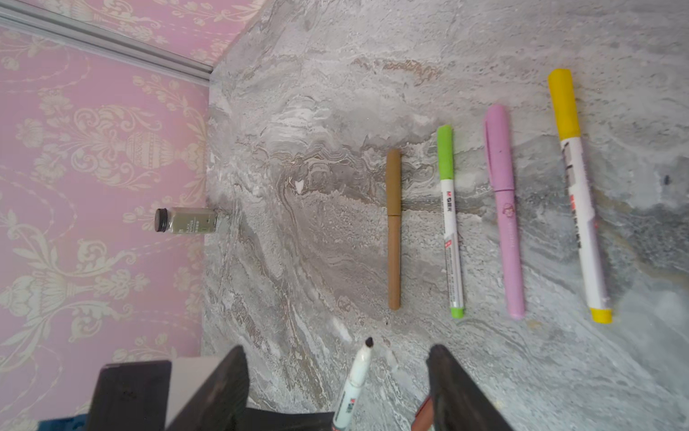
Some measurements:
### Range to the surface at (122, 372)?
A) 25.8 centimetres
B) 13.2 centimetres
B) 13.2 centimetres

### Using depth, how far is the surface at (353, 383) from the surface at (536, 340)?
A) 5.4 centimetres
B) 8.2 centimetres
C) 12.5 centimetres
D) 3.5 centimetres
C) 12.5 centimetres

### please estimate depth for the surface at (231, 278)
A) 84.9 centimetres
B) 57.0 centimetres
C) 38.3 centimetres
B) 57.0 centimetres

### Identify whichever of the surface at (536, 340) and the surface at (353, 383) lies farther from the camera.
A) the surface at (353, 383)
B) the surface at (536, 340)
B) the surface at (536, 340)

### In this picture, how far from the camera is the surface at (147, 291)?
A) 67.2 centimetres
B) 109.4 centimetres
A) 67.2 centimetres

### What distance separates the surface at (563, 332) from the surface at (147, 291)?
A) 52.8 centimetres
B) 74.2 centimetres
C) 104.2 centimetres
B) 74.2 centimetres

